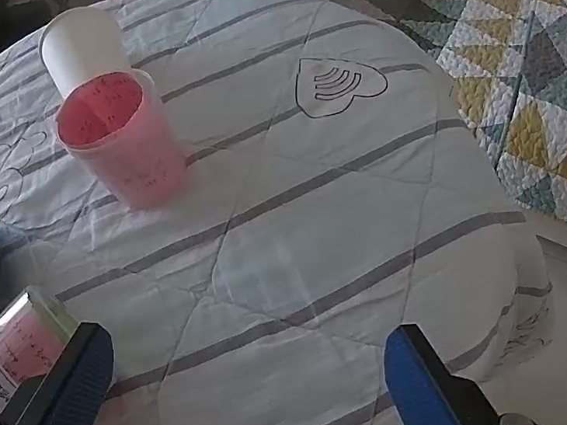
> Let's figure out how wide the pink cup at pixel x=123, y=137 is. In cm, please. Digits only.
5.4
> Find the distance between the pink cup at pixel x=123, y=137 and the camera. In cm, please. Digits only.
25.4
